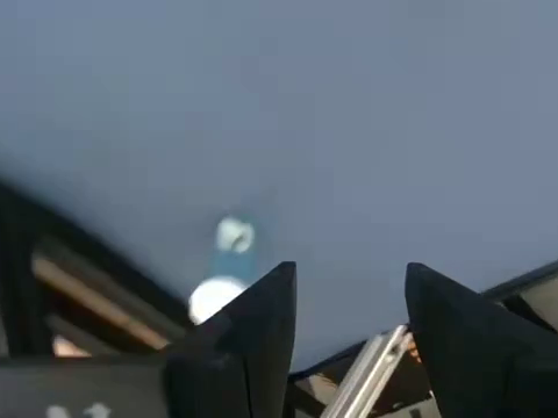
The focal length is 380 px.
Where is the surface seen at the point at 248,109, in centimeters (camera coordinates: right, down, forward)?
(-1.4, -4.6, 17.8)

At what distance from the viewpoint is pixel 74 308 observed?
235mm

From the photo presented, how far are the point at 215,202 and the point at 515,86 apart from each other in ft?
0.525

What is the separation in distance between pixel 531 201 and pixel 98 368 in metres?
0.230

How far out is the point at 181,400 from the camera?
0.122ft

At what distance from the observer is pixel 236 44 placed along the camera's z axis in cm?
16.1

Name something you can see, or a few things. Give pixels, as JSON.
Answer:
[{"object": "white cap", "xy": [214, 298]}]

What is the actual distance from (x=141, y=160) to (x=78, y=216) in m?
0.055

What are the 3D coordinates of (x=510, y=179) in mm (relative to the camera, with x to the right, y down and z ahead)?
(126, -16, 193)

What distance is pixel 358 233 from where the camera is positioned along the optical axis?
220 mm

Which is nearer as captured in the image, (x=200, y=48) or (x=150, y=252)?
(x=200, y=48)

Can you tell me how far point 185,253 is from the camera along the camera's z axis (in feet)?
0.769

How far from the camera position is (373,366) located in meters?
0.266

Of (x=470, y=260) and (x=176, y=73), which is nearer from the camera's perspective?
(x=176, y=73)

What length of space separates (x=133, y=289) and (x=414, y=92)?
19.7 cm

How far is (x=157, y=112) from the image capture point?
18.1 centimetres

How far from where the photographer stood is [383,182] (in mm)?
198
